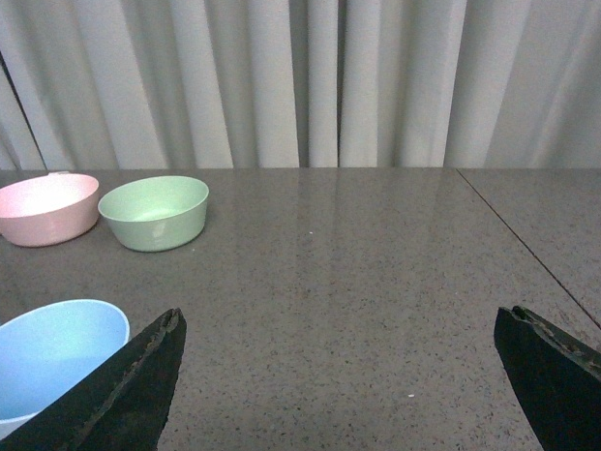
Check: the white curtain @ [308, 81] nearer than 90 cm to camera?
yes
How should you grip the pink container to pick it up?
Gently pinch it by its rim
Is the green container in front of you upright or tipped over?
Upright
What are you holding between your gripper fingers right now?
I'm not holding anything; the space between my fingers is empty.
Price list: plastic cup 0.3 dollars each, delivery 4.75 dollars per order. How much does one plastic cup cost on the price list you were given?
0.3 dollars
